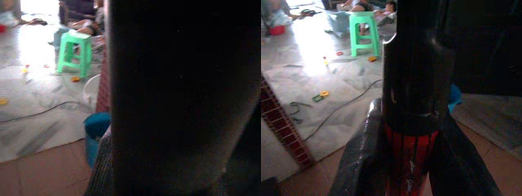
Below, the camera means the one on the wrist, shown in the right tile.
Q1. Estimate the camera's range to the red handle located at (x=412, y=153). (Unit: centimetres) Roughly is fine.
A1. Approximately 6cm.

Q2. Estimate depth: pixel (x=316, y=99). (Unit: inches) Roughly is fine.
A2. Approximately 51in.

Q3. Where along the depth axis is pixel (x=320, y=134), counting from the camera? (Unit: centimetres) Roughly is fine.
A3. Approximately 103cm.

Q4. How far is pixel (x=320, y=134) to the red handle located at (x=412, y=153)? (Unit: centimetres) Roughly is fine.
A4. Approximately 109cm.

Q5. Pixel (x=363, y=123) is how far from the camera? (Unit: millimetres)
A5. Approximately 71mm.

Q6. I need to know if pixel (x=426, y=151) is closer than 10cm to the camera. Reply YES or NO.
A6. YES.

